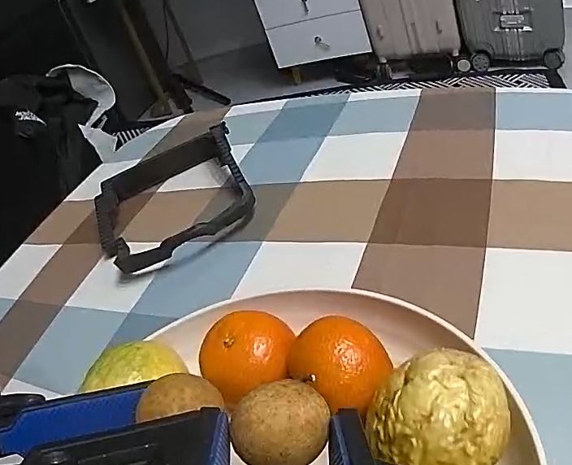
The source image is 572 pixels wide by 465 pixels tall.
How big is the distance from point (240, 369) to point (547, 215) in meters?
0.182

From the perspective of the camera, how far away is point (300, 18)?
5.149 ft

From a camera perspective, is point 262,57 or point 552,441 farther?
point 262,57

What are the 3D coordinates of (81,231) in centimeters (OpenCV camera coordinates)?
(-17.2, -0.5, 39.7)

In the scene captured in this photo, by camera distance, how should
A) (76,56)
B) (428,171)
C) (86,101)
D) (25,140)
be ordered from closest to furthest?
(428,171) < (25,140) < (86,101) < (76,56)

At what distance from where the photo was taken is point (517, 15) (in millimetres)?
1311

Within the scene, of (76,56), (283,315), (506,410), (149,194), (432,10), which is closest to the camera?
(506,410)

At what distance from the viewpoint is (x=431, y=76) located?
152.1 cm

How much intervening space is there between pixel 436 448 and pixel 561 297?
11.8 centimetres

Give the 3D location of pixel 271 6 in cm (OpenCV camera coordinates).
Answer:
(-4.4, -76.3, 156.1)

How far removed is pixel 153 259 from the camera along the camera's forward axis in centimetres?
30.0

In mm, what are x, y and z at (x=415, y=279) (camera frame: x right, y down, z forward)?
(63, 22, 238)

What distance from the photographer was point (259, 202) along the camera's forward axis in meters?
0.339

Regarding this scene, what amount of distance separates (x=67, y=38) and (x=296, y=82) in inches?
36.22

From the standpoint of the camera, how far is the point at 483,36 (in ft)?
4.597

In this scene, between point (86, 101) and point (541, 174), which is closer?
point (541, 174)

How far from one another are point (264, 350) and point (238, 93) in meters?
1.832

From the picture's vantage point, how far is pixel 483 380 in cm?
13.3

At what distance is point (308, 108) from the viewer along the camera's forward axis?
0.443 meters

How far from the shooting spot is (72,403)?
0.141 meters

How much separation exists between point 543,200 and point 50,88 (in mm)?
929

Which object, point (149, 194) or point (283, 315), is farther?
point (149, 194)

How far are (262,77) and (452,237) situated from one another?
179.9 centimetres
